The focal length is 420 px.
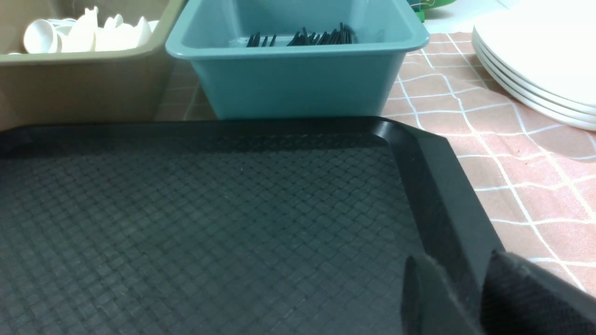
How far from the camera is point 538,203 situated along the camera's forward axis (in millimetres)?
345

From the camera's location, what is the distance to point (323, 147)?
16.38 inches

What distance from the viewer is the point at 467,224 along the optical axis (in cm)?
29.4

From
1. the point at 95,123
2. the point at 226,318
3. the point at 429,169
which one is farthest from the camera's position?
the point at 95,123

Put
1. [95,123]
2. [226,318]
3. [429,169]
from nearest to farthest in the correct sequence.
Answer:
[226,318] → [429,169] → [95,123]

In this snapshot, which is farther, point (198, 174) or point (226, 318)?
point (198, 174)

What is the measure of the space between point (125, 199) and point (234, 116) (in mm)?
138

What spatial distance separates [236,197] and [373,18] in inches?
13.12

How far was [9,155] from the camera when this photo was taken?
417 millimetres

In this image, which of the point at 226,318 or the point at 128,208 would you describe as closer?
the point at 226,318

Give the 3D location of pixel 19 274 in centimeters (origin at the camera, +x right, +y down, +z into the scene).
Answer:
(-20.5, 7.1, 30.2)

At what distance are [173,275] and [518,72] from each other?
14.45 inches

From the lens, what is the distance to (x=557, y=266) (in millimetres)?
296

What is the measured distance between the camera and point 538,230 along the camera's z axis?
0.323m

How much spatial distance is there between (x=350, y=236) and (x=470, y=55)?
375 millimetres

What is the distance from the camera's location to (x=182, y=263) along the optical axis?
0.307m

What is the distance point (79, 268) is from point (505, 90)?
18.13 inches

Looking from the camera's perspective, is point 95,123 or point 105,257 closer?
point 105,257

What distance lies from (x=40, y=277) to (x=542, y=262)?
35.4cm

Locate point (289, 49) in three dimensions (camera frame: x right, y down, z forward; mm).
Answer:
(-15, -110, 370)

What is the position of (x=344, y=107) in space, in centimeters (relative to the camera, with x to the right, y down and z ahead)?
(3.8, -6.9, 43.2)

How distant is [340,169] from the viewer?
0.391 m

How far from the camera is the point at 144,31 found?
536mm
